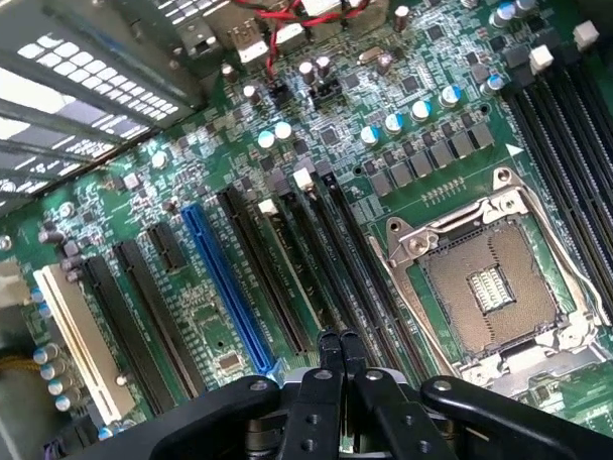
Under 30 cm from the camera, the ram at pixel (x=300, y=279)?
yes
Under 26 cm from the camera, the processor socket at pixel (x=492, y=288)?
yes
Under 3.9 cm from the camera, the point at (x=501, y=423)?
no
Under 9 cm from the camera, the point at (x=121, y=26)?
no
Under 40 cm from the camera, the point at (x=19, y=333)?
yes
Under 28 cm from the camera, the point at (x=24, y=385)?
yes
